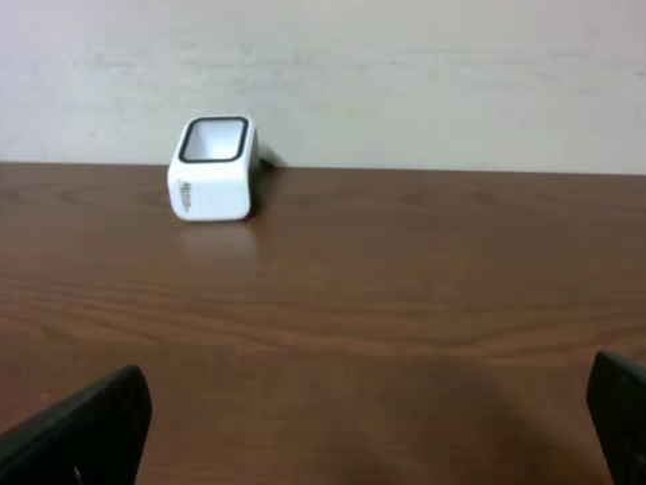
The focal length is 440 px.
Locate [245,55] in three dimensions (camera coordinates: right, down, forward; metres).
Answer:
(-0.096, -0.235, 0.558)

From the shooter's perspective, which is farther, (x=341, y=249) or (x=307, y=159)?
(x=307, y=159)

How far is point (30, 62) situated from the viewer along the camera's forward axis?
0.616m

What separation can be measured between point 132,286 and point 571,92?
53.4 cm

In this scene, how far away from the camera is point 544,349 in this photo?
1.011 feet

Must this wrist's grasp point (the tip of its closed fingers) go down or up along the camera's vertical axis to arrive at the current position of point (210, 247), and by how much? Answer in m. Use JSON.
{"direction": "up", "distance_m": 0.030}

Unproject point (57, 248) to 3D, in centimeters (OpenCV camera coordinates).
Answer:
(-27.5, 0.6, 47.5)

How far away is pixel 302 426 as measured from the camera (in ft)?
0.895

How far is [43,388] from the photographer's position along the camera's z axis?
1.038ft

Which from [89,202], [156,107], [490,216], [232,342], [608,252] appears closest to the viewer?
[232,342]

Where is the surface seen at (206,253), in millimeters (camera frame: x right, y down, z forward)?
(-115, 11, 449)

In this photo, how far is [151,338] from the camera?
0.350 metres

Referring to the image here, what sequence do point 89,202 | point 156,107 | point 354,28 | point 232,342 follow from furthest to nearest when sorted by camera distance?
point 156,107 > point 89,202 > point 354,28 > point 232,342

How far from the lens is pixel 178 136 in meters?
0.634

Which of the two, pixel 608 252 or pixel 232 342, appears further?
pixel 608 252

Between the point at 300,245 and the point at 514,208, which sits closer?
the point at 300,245

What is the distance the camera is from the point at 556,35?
478mm

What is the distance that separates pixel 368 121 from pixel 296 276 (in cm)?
26.7

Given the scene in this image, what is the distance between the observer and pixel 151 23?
0.558 metres

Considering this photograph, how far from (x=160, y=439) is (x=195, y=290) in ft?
0.487

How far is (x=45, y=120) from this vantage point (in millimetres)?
660

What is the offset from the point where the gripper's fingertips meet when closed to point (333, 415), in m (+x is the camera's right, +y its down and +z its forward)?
(-0.001, 0.075, 0.183)

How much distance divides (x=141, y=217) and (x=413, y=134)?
13.83 inches

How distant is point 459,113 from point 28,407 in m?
0.518

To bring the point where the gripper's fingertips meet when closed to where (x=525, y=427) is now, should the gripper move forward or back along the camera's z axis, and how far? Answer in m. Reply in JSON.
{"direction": "forward", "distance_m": 0.163}

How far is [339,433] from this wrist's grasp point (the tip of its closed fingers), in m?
0.191

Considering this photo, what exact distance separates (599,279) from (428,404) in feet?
0.698
